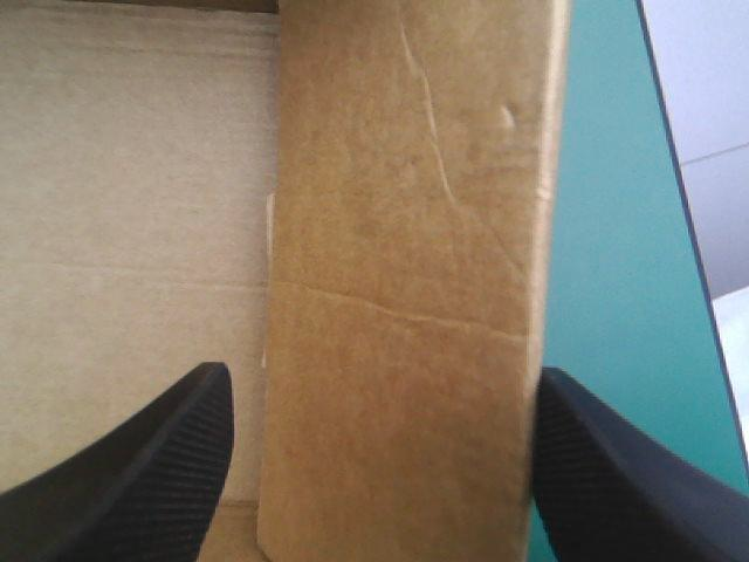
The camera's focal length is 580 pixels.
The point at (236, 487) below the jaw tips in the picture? yes
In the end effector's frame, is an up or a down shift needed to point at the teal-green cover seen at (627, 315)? down
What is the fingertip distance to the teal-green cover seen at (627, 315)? 13.5 cm
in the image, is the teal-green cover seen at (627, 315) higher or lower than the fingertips higher
